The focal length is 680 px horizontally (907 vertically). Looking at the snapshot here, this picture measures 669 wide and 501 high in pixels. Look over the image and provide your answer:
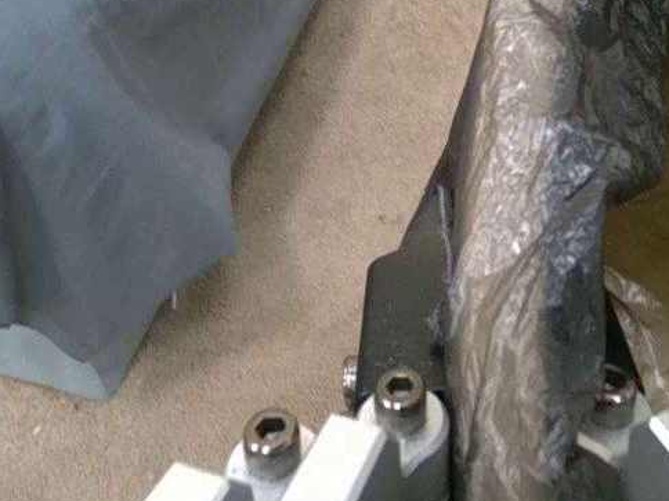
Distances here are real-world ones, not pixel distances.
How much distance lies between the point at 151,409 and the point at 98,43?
0.261m

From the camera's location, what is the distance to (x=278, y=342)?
605 millimetres

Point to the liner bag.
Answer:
(571, 97)

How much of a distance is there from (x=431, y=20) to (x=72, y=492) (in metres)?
0.554

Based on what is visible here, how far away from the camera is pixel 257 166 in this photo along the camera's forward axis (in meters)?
0.734

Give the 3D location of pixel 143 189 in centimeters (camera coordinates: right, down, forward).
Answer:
(-11.6, -2.9, 43.2)

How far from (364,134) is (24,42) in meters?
0.404

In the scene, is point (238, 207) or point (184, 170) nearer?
point (184, 170)

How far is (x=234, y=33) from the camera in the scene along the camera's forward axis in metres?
0.547

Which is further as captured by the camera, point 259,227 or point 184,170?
point 259,227

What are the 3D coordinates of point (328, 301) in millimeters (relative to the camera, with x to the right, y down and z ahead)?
(-3, 34, 622)

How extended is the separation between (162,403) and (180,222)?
174mm

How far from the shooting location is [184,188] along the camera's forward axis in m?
0.453

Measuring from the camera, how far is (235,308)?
2.070 ft

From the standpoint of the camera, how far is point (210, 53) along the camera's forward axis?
51.4cm

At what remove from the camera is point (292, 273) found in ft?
2.108

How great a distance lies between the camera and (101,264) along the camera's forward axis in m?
0.446
